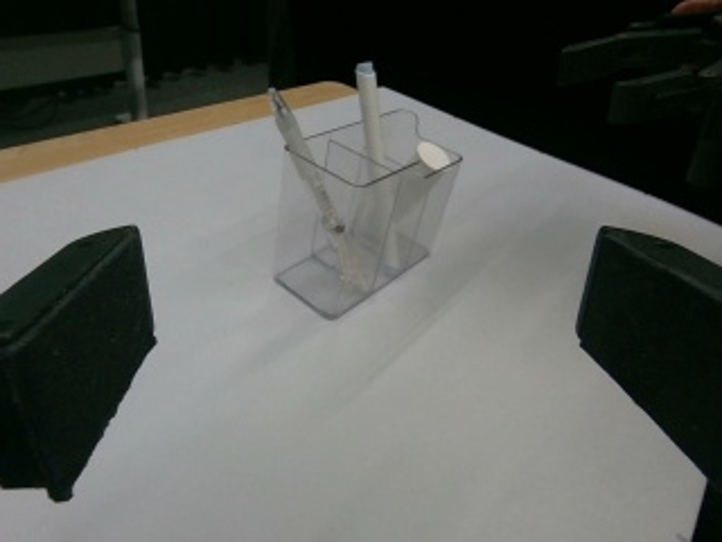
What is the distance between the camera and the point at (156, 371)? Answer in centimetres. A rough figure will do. The point at (156, 371) sits about 27cm away.
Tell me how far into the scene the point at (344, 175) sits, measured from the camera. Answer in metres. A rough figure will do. Looks like 0.32m.
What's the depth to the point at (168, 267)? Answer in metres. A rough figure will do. I'd estimate 0.34m.
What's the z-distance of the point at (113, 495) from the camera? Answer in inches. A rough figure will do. The point at (113, 495) sits about 8in away.
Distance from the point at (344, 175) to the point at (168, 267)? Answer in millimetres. Around 140mm.
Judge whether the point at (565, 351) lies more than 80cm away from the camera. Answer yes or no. no
